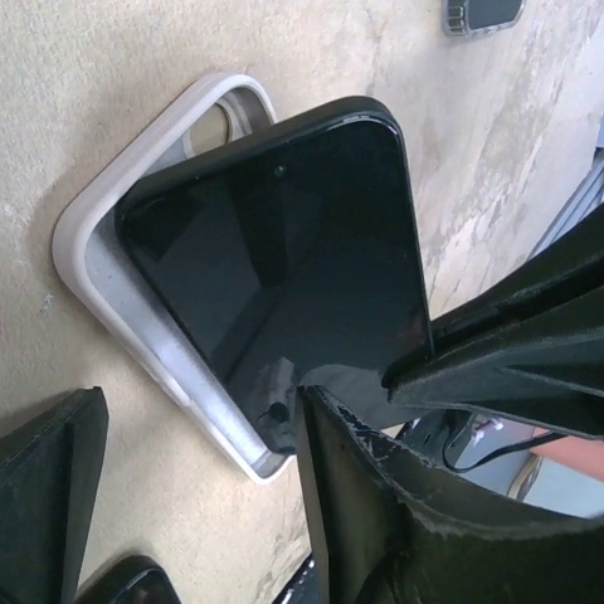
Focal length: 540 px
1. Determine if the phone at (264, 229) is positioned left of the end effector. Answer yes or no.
no
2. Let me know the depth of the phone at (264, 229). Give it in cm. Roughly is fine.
14 centimetres
